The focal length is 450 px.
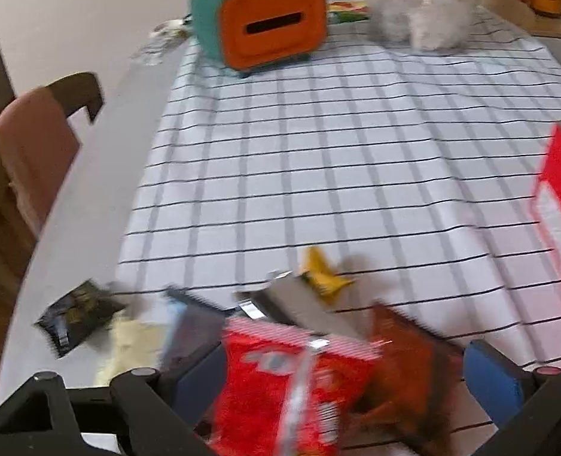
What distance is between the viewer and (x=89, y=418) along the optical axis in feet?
0.29

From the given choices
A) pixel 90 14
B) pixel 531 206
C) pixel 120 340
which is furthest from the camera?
pixel 90 14

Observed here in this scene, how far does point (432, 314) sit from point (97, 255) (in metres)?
0.33

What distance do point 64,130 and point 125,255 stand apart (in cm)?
43.4

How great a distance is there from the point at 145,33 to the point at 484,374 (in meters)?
1.14

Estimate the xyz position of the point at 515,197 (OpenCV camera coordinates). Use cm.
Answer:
(25.3, -3.4, 43.7)

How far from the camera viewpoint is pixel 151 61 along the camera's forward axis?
2.596ft

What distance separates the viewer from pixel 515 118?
0.55m

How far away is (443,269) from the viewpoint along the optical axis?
37.8 cm

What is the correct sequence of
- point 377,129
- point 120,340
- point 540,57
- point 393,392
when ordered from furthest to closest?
point 540,57
point 377,129
point 120,340
point 393,392

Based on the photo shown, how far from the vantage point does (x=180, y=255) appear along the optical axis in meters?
0.42

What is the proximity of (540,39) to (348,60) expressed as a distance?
44.1 centimetres

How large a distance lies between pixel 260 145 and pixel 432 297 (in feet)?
0.94

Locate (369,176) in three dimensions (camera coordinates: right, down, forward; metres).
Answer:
(0.096, -0.056, 0.480)

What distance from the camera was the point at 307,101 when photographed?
61.1cm

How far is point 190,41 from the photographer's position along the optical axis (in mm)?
842

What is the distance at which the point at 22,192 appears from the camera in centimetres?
66.7

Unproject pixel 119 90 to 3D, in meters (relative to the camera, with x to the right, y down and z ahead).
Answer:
(-0.286, -0.237, 0.719)

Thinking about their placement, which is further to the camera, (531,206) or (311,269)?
(531,206)

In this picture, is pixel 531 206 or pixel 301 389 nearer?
pixel 301 389

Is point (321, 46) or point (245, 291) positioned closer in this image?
point (245, 291)

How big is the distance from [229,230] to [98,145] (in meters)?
0.28

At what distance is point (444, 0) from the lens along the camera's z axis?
634mm
